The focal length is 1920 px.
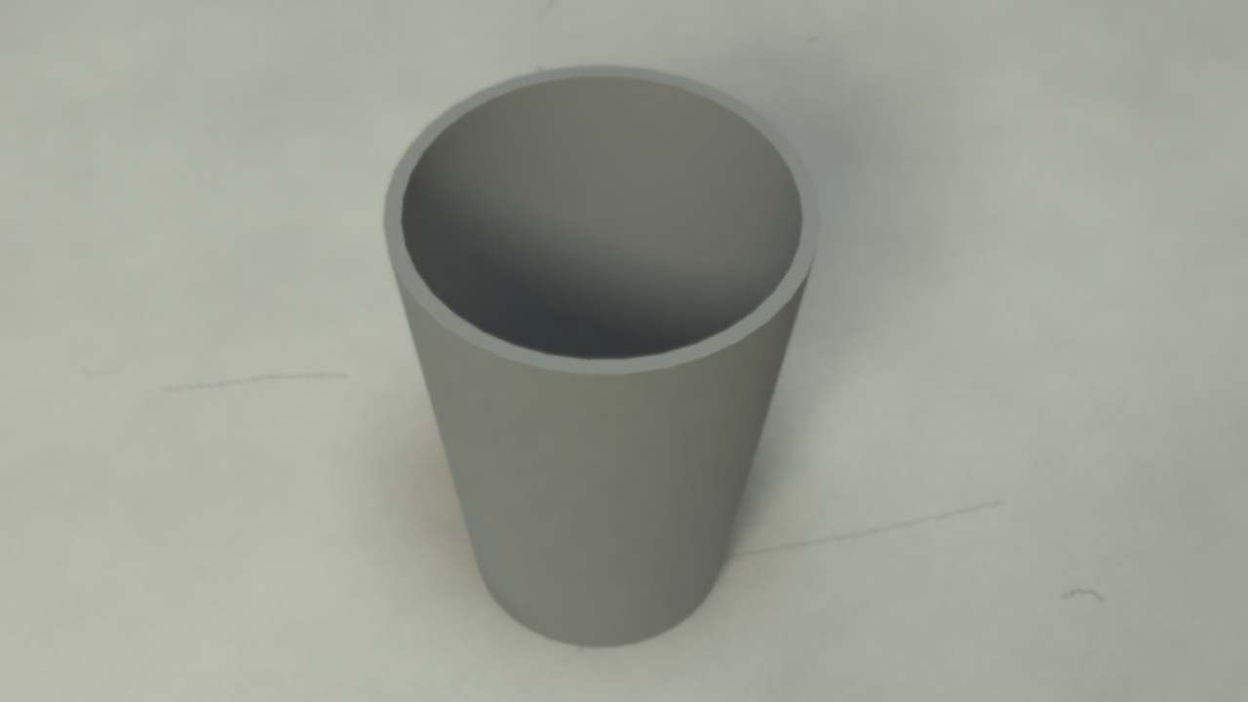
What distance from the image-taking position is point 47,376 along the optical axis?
1.380 feet

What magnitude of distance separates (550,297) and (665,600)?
6.3cm

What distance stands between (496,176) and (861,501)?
109 millimetres

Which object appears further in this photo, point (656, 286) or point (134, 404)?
point (134, 404)

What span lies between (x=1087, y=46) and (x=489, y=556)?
23.1 cm

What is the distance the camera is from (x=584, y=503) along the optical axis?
331 millimetres

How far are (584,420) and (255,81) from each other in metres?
0.21

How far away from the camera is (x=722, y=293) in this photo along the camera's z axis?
1.191 feet

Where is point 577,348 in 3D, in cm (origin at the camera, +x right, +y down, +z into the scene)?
(-0.9, 0.0, 38.7)

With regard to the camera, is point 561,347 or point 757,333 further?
point 561,347

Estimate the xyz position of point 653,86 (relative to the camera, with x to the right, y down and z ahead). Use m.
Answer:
(0.005, -0.047, 0.343)

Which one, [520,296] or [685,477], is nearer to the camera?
[685,477]

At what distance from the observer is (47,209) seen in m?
0.46

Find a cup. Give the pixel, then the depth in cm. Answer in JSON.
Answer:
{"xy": [601, 270], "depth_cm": 37.4}

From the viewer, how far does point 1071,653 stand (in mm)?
378

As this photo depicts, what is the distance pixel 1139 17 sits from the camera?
50.7 centimetres

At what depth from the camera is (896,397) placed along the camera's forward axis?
42.0cm

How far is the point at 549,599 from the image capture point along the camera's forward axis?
364 mm
